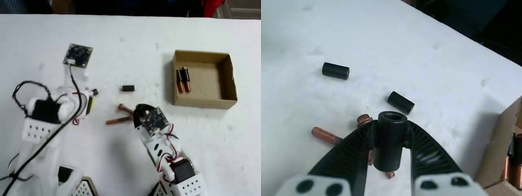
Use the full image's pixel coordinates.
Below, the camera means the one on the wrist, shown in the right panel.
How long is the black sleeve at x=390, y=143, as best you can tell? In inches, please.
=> 1.6
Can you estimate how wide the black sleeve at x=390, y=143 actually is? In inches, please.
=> 0.8
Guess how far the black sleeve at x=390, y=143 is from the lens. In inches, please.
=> 4.7
